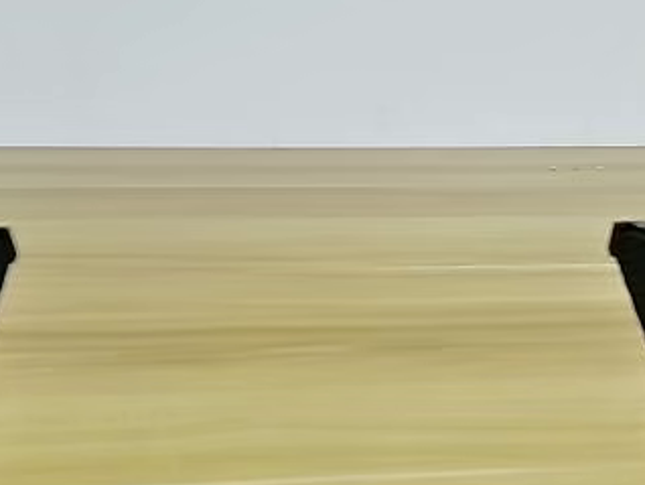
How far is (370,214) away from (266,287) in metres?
0.16

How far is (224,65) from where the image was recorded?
64.5cm

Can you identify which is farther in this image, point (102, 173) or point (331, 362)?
point (102, 173)

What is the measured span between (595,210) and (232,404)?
392 mm

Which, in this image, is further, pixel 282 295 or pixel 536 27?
pixel 536 27

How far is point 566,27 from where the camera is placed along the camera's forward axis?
0.68 meters

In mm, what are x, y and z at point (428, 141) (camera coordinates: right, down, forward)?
(119, -115, 704)

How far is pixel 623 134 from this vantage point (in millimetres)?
727

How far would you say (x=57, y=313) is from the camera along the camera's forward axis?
30.9cm

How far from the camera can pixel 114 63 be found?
62.2 centimetres

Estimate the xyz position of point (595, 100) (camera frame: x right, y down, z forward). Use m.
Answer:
(0.301, -0.159, 0.710)

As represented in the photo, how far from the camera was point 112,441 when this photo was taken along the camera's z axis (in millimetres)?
221

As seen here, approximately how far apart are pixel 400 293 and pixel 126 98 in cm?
41.8

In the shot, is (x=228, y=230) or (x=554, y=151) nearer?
(x=228, y=230)

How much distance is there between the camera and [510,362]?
0.30 m

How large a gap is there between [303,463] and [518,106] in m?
0.58

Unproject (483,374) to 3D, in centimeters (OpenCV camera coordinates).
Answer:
(7.1, 5.9, 28.5)

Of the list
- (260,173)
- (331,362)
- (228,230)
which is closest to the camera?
(331,362)

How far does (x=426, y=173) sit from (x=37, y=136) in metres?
0.41

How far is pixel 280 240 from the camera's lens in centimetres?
43.3

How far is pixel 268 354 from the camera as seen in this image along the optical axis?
0.29 metres

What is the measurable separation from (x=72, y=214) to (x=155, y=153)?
19.9 centimetres

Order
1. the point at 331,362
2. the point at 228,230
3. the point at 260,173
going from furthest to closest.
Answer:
the point at 260,173
the point at 228,230
the point at 331,362
